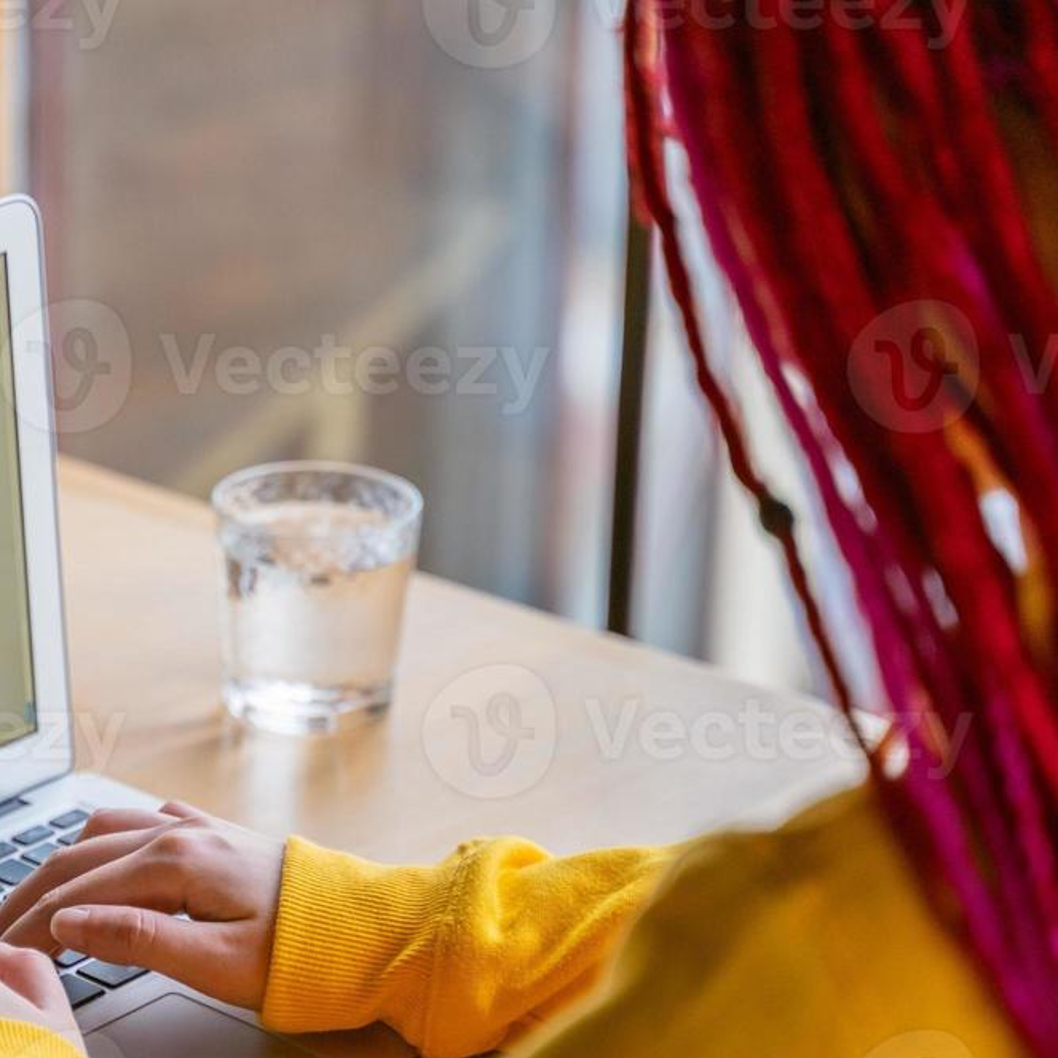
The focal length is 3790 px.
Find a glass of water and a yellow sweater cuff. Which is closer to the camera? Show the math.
Glass of water: at (311, 591), depth ≈ 142.5 cm
Yellow sweater cuff: at (351, 940), depth ≈ 119.5 cm
Comparison: 119.5 < 142.5
Answer: yellow sweater cuff
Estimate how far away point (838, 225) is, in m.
0.888
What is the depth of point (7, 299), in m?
1.290
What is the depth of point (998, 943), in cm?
88.5
